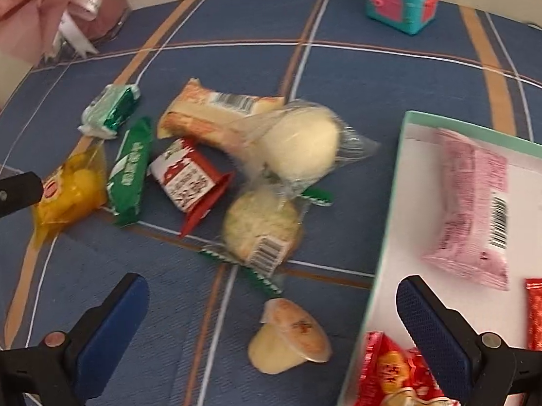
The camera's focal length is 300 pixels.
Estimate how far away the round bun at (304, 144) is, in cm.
19.6
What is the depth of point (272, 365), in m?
0.146
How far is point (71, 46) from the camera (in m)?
0.369
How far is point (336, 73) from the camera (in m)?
0.265
